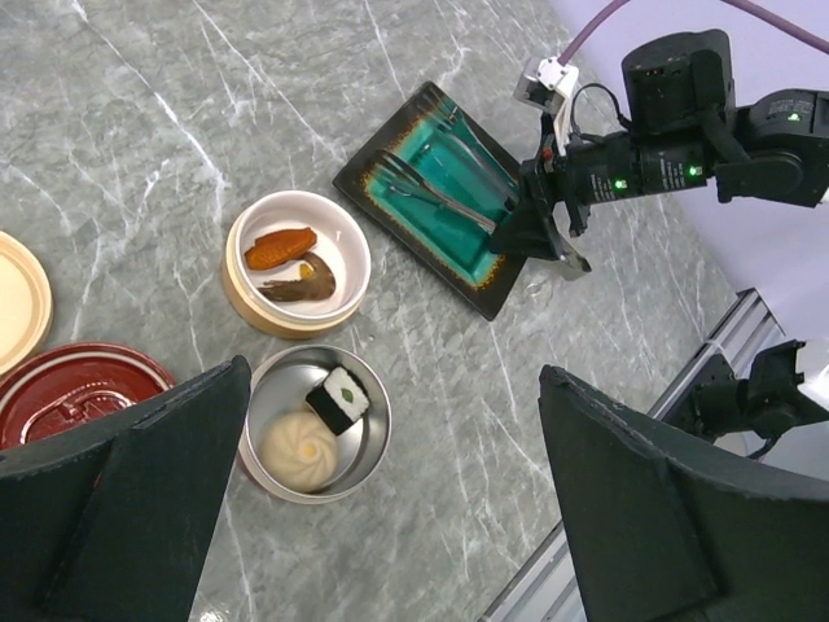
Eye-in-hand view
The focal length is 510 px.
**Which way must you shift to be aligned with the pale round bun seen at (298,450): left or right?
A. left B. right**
A

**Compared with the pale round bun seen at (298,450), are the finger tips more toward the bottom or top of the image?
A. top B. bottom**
A

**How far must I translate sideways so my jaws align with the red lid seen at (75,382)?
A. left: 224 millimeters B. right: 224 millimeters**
A

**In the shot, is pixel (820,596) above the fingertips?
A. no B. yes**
A

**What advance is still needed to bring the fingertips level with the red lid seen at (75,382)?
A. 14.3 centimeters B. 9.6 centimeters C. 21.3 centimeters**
B

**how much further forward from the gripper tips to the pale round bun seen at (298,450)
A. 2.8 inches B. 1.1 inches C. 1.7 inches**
A

